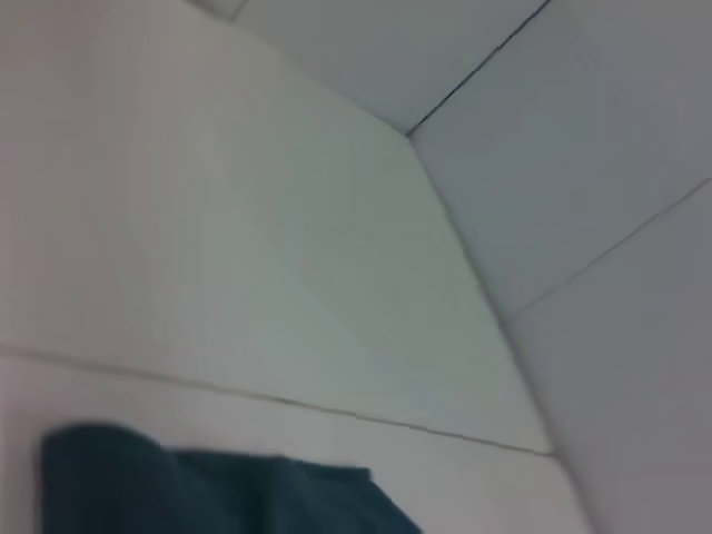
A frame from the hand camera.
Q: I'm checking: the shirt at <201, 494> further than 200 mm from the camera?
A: Yes
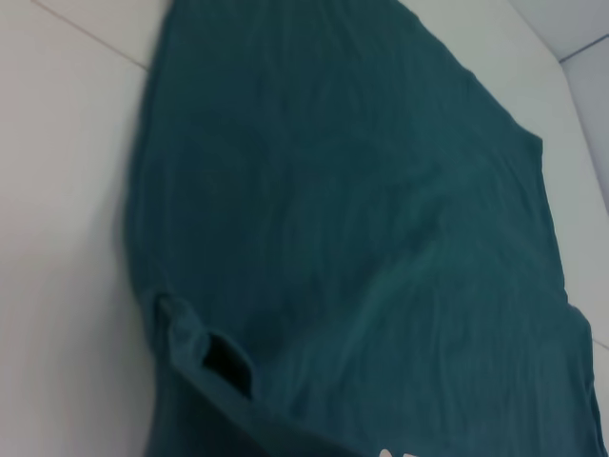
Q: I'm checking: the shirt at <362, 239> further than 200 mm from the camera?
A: Yes
